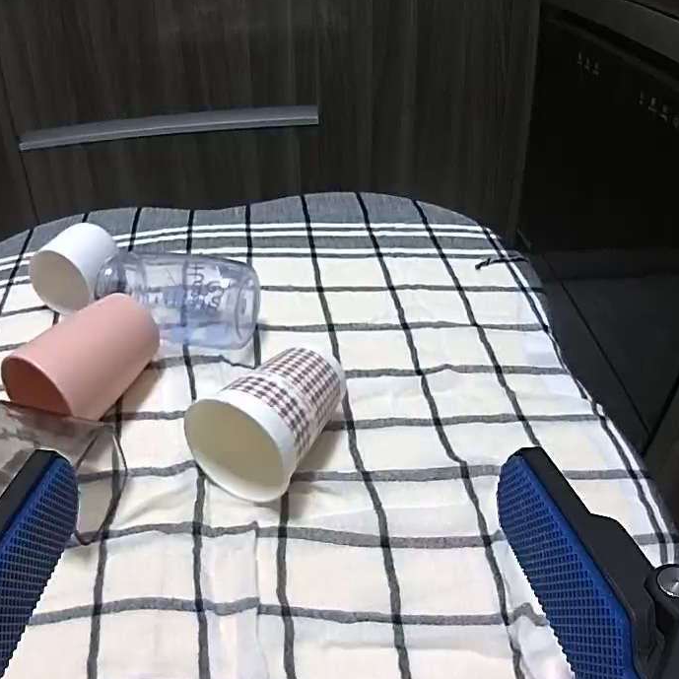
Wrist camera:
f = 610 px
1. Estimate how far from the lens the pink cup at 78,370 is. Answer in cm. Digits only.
37.6
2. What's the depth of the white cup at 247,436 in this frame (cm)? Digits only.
33.1
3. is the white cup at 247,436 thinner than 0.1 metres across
Yep.
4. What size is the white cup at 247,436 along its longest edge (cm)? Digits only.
10.0
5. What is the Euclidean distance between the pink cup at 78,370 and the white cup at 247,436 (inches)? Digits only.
4.9
